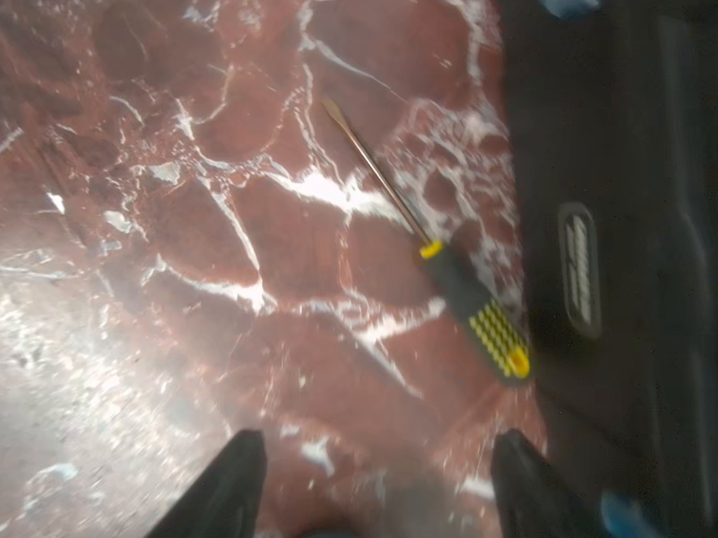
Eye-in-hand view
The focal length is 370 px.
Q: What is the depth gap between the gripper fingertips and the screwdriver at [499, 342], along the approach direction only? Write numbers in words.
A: Ten centimetres.
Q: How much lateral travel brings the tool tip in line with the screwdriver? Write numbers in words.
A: Right: seven centimetres.
